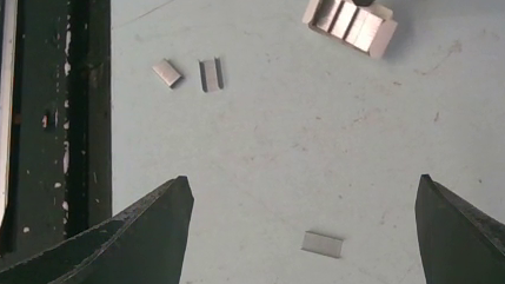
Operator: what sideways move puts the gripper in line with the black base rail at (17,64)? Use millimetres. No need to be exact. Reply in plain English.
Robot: For the black base rail at (17,64): 236 mm left.
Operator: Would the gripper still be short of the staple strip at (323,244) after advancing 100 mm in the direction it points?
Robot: no
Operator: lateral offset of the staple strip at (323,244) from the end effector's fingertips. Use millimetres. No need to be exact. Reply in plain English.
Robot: 13 mm right to line up with the staple strip at (323,244).
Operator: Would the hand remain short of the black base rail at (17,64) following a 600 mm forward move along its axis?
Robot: no
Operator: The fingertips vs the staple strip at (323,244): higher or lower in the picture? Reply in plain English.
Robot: The fingertips are higher in the picture.
